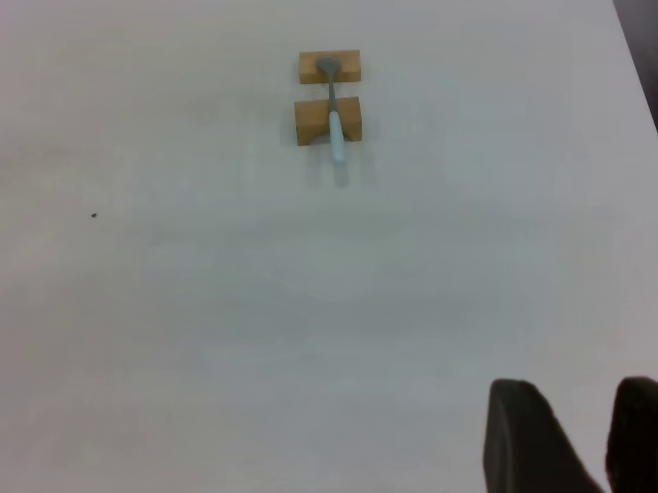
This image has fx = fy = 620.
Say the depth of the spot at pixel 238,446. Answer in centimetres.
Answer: about 44.8 centimetres
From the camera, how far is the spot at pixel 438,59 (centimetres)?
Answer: about 62.7 centimetres
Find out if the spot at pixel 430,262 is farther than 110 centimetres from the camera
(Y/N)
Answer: N
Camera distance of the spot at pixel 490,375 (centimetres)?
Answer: about 47.1 centimetres
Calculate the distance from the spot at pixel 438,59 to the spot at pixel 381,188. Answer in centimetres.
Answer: about 16.7 centimetres
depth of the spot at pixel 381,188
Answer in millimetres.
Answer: about 554 millimetres
